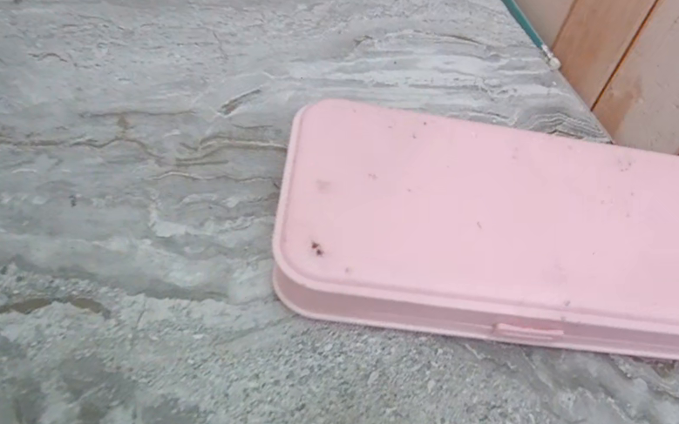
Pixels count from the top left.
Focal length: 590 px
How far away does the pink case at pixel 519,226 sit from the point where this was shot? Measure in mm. Maybe 234 mm.
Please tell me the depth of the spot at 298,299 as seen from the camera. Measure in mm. That's 226 mm.
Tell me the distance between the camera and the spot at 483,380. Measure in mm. That's 228 mm.
